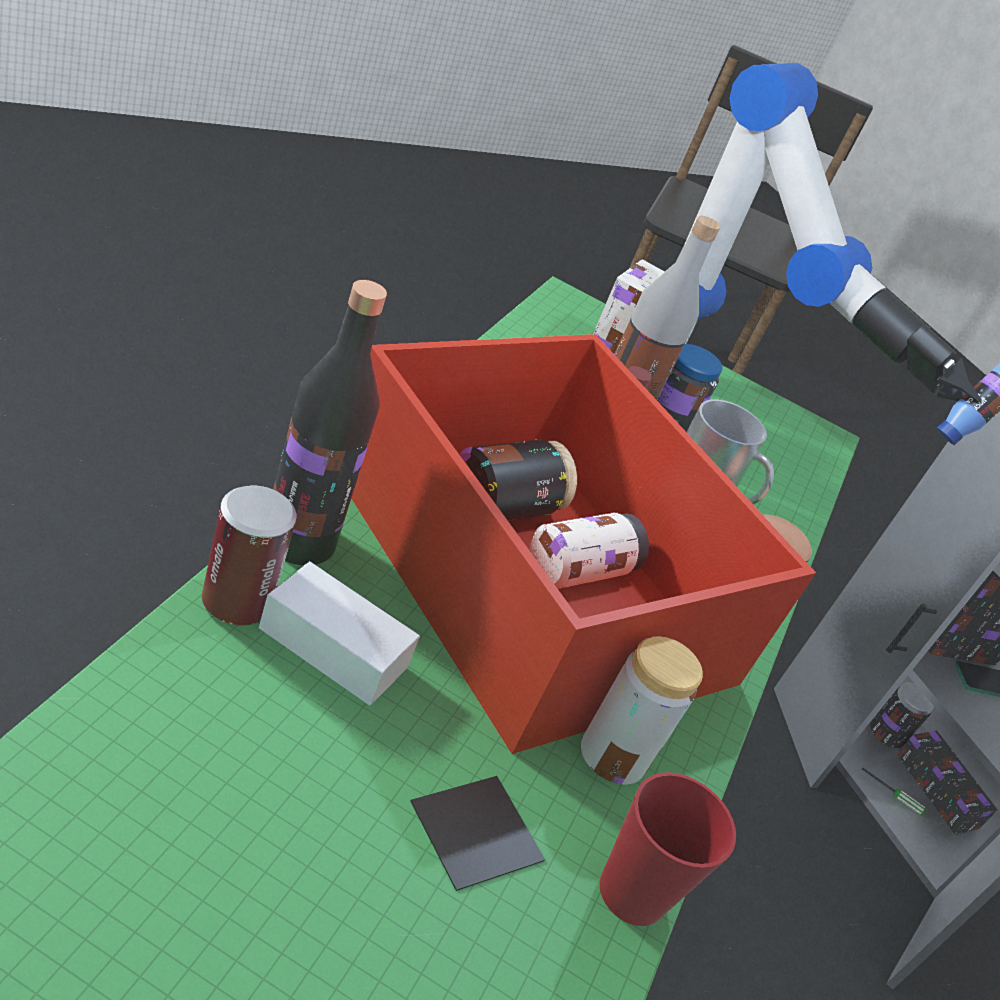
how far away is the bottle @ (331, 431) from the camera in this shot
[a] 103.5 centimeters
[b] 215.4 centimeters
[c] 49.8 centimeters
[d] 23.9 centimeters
a
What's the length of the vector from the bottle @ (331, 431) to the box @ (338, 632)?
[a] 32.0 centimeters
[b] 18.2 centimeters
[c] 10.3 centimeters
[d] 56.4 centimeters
b
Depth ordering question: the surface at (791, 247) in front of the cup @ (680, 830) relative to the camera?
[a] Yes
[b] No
b
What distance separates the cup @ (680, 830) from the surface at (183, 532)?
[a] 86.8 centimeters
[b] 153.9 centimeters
b
